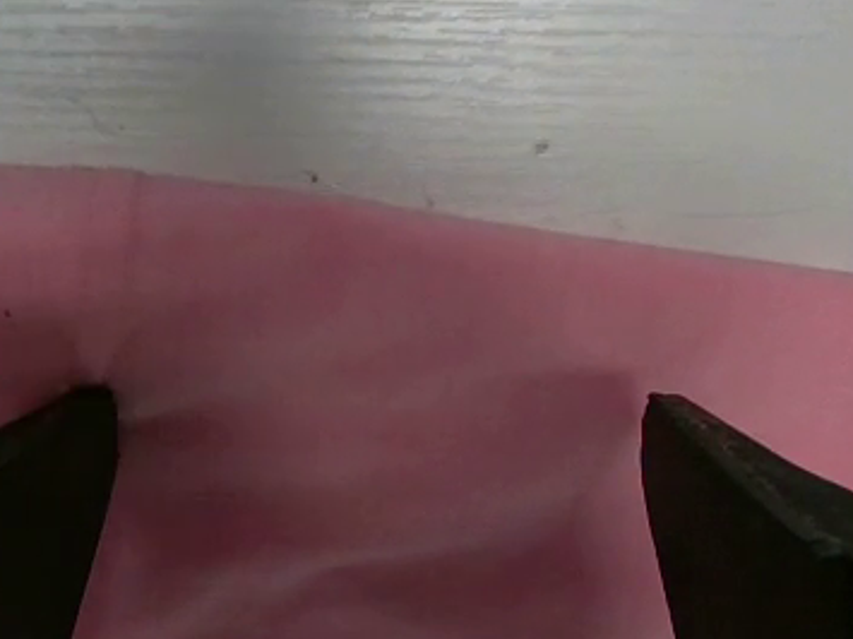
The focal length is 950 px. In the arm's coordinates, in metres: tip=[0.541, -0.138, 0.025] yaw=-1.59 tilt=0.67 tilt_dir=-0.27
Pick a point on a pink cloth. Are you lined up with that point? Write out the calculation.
Pink cloth: at (378, 299)
Going straight down, the gripper lands at: (366, 398)
Error right in the picture ≈ 0.002 m
Error up in the picture ≈ 0.016 m
Picture right, in the arm's axes = (cos(yaw), sin(yaw)) = (cos(-1.59), sin(-1.59)) = (-0.019, -1.000)
Picture up, in the arm's axes = (-sin(yaw), cos(yaw)) = (1.000, -0.019)
Move = error right × picture right + error up × picture up = 0.002 × (-0.019, -1.000) + 0.016 × (1.000, -0.019) = (0.016, -0.002) m
Goal = tip + move = (0.541, -0.138) + (0.016, -0.002) = (0.557, -0.140) m
Length of the move = √(0.016² + (-0.002)²) = 0.016 m
Lined up (within 0.02 m)? 0.016 < 0.02, so yes
